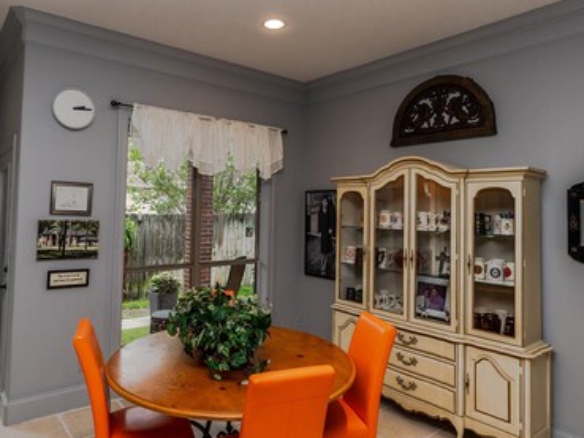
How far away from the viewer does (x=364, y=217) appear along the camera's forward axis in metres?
3.78

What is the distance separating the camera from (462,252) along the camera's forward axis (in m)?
3.18

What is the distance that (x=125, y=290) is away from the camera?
12.2 feet

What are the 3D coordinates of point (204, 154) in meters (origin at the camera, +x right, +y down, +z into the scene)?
(-0.80, -0.59, 3.95)

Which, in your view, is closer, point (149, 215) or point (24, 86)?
point (24, 86)

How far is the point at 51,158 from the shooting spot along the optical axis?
3.13 metres

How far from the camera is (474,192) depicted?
3.14m

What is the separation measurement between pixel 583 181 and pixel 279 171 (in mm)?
2579

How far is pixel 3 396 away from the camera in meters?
3.10

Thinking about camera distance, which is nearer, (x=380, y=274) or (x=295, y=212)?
(x=380, y=274)

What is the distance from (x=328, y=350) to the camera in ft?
8.64

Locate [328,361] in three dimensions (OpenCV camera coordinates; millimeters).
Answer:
(182, 748, 2444)

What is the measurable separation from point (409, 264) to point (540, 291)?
2.74 feet

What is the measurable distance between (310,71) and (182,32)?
1.44m

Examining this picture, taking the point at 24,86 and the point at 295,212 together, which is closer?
the point at 24,86

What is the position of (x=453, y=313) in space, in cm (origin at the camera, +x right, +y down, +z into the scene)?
(108, 63, 319)

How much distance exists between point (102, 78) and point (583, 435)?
13.5 feet

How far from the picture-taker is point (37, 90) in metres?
3.03

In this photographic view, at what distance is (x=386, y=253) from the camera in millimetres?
3714

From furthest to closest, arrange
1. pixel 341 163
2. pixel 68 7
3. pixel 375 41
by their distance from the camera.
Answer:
pixel 341 163, pixel 375 41, pixel 68 7

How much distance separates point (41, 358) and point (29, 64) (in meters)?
2.14

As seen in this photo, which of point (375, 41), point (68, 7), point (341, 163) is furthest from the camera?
point (341, 163)

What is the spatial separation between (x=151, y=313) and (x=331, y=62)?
9.23 feet
